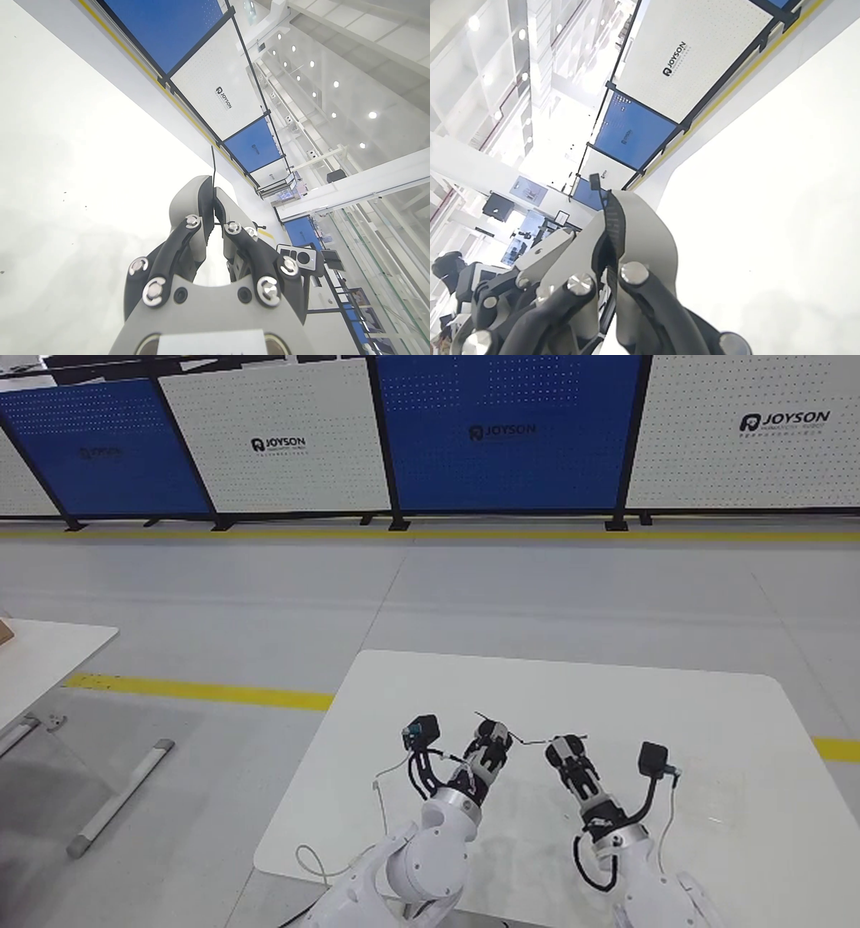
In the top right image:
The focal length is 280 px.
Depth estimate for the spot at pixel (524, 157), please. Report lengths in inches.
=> 294.3 in.
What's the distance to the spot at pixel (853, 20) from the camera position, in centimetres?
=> 156.1 cm.
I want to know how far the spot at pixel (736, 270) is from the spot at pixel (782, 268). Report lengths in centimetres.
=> 6.0 cm.
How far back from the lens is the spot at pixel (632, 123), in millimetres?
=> 3632 mm.
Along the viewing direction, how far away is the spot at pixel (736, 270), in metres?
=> 0.305 m.
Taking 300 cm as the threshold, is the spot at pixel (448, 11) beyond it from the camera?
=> Yes.
